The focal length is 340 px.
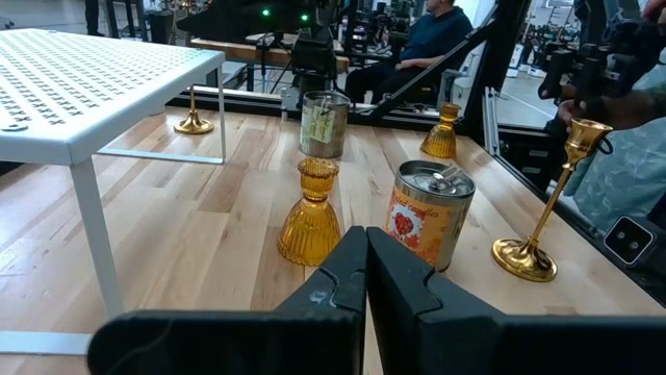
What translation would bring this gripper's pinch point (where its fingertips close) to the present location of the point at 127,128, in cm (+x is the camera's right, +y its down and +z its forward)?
(-13.9, -5.7, 9.7)

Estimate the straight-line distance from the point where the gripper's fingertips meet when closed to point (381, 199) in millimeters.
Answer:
359

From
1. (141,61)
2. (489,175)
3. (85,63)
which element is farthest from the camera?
(489,175)

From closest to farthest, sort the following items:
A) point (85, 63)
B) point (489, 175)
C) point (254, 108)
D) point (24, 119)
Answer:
point (24, 119), point (85, 63), point (489, 175), point (254, 108)

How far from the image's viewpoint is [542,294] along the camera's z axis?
1.105ft

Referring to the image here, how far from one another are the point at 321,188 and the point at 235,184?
18.2cm

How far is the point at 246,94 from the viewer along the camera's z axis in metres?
0.764

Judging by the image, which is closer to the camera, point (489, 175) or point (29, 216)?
point (29, 216)

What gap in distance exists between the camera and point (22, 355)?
221 millimetres

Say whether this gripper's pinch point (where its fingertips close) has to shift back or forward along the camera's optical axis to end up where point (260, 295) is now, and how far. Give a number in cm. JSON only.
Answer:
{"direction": "forward", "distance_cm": 18.1}

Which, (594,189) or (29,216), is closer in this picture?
(29,216)

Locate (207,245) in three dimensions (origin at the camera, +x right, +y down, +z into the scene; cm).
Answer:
(-12.9, 5.5, 33.8)

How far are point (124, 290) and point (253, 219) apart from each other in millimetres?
146

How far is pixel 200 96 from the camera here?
0.747 m

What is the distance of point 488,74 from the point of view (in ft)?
2.355

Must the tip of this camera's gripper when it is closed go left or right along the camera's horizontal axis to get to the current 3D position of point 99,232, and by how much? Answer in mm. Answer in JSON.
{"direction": "left", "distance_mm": 144}

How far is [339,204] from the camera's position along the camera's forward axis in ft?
1.444

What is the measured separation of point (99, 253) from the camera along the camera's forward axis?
19.3 cm

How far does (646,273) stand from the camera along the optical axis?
374 mm

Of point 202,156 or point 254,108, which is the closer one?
point 202,156

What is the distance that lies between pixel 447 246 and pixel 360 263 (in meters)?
0.279

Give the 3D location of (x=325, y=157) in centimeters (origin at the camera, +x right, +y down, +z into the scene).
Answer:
(-1.7, -5.4, 56.5)

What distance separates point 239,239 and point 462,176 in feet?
0.776

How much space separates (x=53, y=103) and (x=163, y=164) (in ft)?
0.972

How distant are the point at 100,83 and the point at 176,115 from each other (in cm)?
45.4

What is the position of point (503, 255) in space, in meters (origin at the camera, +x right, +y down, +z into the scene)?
(0.187, 0.073, 0.374)

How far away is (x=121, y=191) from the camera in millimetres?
407
